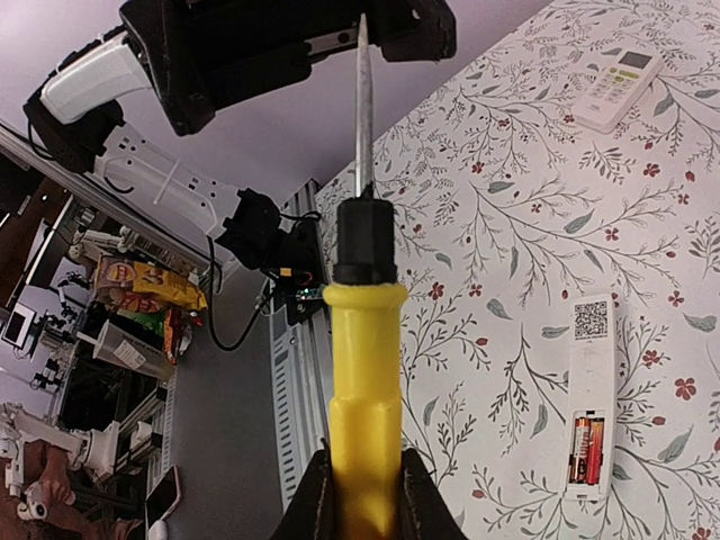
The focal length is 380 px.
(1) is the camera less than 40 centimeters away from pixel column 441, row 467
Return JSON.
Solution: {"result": true}
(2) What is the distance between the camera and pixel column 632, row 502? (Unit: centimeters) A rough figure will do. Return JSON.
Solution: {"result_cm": 18}
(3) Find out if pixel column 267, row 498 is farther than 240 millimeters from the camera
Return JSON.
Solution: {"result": true}
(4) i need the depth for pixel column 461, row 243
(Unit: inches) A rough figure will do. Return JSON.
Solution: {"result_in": 16}
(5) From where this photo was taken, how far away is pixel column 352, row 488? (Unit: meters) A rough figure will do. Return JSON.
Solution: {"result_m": 0.08}
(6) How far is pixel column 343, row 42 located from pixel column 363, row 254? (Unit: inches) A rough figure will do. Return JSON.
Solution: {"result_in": 6}
